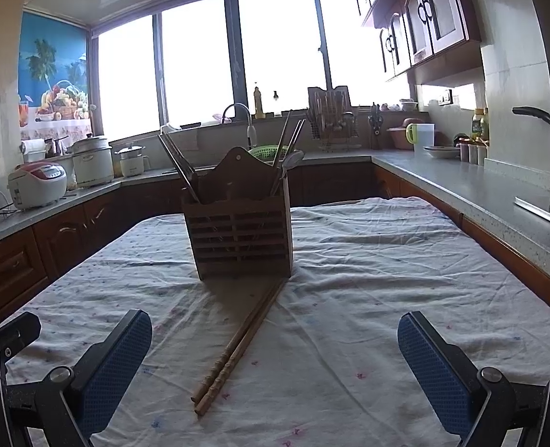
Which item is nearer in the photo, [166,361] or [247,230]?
[166,361]

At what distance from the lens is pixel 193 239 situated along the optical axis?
41.8cm

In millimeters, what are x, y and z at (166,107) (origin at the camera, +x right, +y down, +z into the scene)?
(-872, -934, 2145)

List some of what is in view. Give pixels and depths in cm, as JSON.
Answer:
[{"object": "slatted wooden utensil holder", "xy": [240, 232], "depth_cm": 40.6}, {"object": "rice cooker", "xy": [38, 184], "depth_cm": 103.5}, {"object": "cloth-covered table", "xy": [363, 280], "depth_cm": 37.6}]

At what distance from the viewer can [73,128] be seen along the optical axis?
74.87 inches

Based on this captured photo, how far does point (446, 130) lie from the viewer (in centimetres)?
151.4

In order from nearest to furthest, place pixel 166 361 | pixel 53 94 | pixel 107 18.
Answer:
1. pixel 166 361
2. pixel 53 94
3. pixel 107 18

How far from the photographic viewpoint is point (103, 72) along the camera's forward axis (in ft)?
6.80

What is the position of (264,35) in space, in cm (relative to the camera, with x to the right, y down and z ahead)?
(-7.3, -141.3, 191.2)

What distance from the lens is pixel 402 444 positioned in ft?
0.48

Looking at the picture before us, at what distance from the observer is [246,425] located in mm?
185

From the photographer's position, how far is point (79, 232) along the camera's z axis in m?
1.22

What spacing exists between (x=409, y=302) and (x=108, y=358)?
1.061 ft

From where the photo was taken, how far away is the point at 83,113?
2005 mm

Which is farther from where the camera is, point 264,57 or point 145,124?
point 145,124

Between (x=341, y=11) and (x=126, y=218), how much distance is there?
2.10 m

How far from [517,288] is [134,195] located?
1.75 meters

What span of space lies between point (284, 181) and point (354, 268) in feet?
0.52
